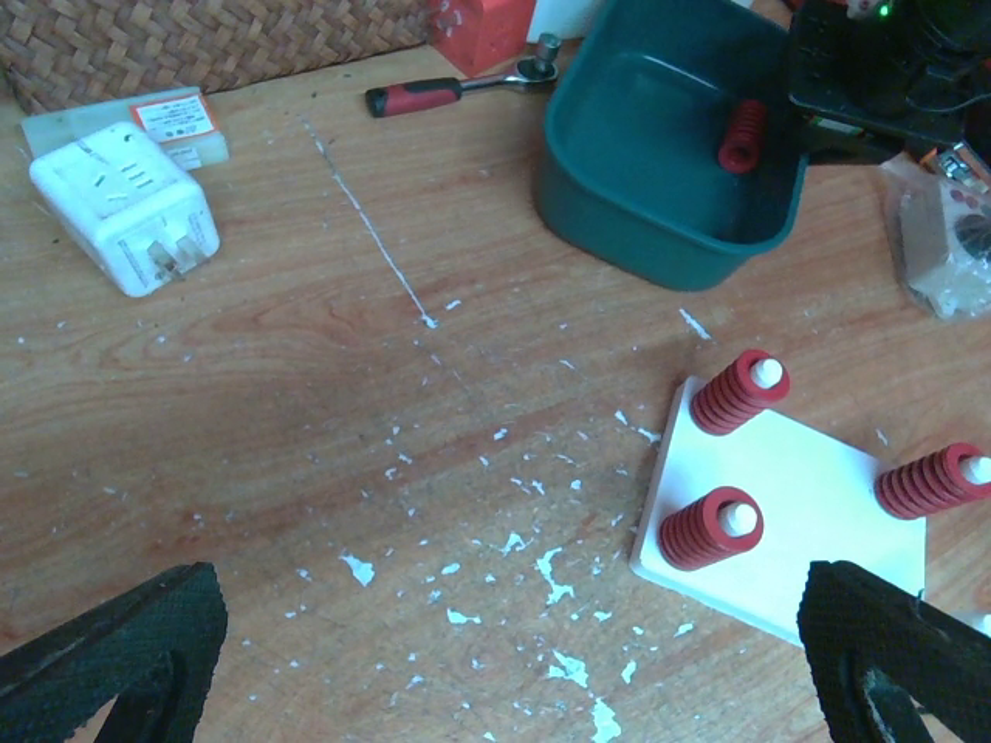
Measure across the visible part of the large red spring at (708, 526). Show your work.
True size ≈ 2.8 cm
Opposite edges: (699, 500), (721, 559)
Size in pixels = √((721 - 699)² + (559 - 500)²) = 63 px
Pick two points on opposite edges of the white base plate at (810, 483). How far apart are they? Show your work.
True size ≈ 16.1 cm
Opposite edges: (655, 471), (921, 588)
Size in pixels = √((921 - 655)² + (588 - 471)²) = 291 px
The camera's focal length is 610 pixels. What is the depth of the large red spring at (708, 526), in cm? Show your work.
Distance = focal length × true size / size in pixels = 610 × 2.8 / 63 = 27.1 cm
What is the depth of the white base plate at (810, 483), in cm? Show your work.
Distance = focal length × true size / size in pixels = 610 × 16.1 / 291 = 33.7 cm
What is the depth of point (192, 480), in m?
0.288
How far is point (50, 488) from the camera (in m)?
0.274
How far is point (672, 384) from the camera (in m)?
0.370
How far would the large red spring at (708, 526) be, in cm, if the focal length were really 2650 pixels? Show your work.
Distance = focal length × true size / size in pixels = 2650 × 2.8 / 63 = 117.8 cm
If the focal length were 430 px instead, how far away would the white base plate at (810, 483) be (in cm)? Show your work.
Distance = focal length × true size / size in pixels = 430 × 16.1 / 291 = 23.8 cm
